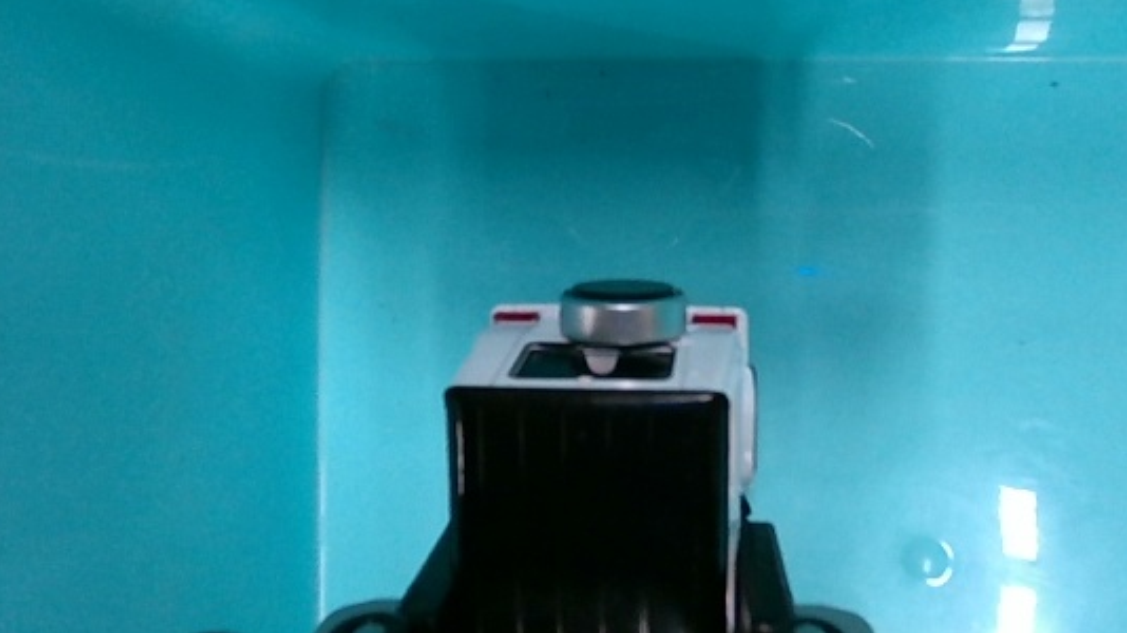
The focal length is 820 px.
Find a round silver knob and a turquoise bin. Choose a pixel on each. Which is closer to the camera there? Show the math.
Round silver knob: pixel (606, 313), depth: about 13.1 cm
Turquoise bin: pixel (933, 64), depth: about 18.0 cm
Depths: 13.1 < 18.0
Closer: round silver knob
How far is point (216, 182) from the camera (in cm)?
17.6
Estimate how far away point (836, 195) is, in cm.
18.4
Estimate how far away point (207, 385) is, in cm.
17.3
